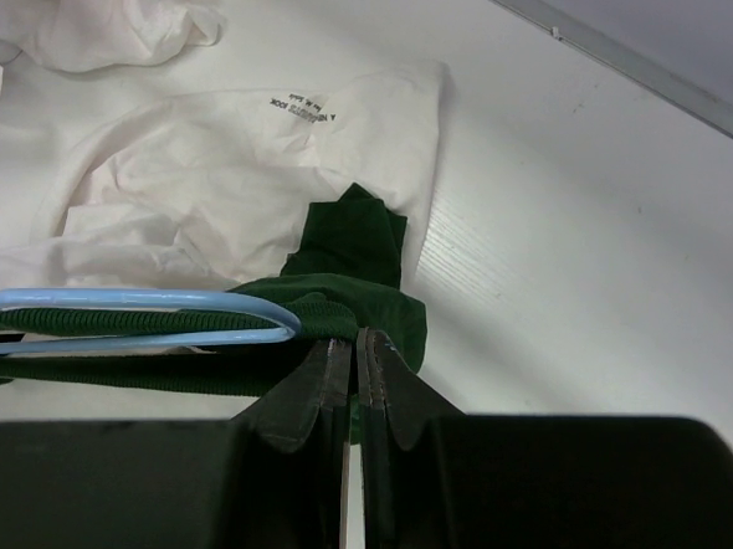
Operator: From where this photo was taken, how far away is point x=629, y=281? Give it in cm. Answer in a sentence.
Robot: Seen from the camera, point x=629, y=281 lies at a depth of 38.2 cm.
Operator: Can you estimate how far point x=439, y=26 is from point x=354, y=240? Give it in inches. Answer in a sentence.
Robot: The straight-line distance between point x=354, y=240 and point x=439, y=26 is 9.2 in.
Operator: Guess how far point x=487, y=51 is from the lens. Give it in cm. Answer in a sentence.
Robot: Seen from the camera, point x=487, y=51 lies at a depth of 44.1 cm.
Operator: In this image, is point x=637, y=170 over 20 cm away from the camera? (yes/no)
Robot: yes
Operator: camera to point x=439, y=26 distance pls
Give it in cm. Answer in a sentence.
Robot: The camera is separated from point x=439, y=26 by 45.4 cm.
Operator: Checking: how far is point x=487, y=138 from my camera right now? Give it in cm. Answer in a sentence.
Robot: The range from the camera to point x=487, y=138 is 42.4 cm.
